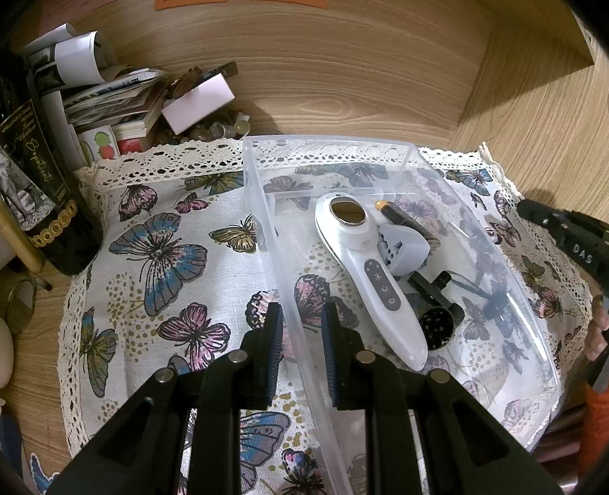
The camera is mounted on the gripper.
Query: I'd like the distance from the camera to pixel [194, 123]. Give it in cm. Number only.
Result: 21.0
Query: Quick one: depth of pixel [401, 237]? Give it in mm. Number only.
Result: 175
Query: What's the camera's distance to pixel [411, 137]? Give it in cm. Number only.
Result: 39.0
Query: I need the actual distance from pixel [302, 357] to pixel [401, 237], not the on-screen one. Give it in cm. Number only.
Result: 12.5
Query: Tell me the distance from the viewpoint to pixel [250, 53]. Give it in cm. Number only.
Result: 22.2
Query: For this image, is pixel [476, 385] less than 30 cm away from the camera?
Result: yes
